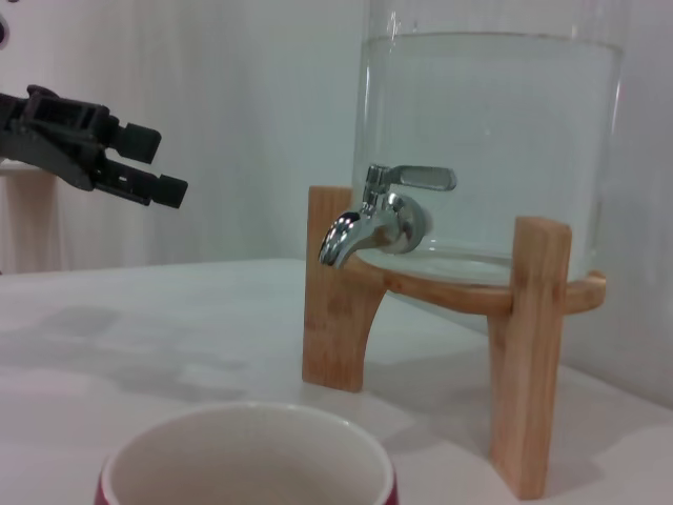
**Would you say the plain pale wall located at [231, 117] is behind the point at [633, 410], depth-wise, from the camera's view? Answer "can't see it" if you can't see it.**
Yep.

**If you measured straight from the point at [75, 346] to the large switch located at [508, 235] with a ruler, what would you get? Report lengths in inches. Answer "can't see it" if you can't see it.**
can't see it

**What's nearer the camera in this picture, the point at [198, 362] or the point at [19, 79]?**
The point at [198, 362].

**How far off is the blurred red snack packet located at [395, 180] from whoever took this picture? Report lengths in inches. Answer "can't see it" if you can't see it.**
can't see it

